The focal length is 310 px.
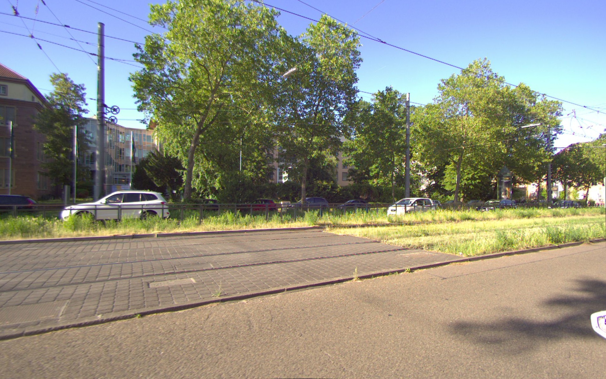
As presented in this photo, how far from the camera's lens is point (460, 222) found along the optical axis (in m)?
15.2

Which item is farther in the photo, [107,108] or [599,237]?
[107,108]

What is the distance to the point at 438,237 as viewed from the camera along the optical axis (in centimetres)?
966

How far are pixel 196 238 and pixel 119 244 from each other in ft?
6.53

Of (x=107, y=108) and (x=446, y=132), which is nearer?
(x=107, y=108)

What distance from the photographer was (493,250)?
7793 mm

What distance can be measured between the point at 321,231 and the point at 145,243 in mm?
5643

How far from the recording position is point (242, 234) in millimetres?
10178

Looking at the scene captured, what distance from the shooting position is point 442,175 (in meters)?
55.8

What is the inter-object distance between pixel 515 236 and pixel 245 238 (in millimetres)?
7731

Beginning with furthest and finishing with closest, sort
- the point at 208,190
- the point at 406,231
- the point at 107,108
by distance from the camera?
the point at 208,190, the point at 107,108, the point at 406,231

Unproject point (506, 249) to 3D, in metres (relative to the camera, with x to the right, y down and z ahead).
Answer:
(5.21, 1.44, 8.04)

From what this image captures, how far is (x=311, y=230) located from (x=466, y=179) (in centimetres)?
4927

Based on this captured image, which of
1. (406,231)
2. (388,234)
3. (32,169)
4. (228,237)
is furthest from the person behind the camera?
(32,169)

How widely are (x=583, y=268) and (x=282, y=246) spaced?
6.59m

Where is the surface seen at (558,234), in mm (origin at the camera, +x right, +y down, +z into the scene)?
(8152, 1331, 9993)

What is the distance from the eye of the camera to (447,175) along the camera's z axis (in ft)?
181

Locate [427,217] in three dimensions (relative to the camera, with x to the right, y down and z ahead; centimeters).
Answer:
(662, 136, 1682)

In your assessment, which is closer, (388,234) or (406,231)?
(388,234)

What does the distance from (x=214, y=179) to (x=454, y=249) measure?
3536cm

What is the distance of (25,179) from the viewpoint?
146 feet

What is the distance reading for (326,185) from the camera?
1767 inches

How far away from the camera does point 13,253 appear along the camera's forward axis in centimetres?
661
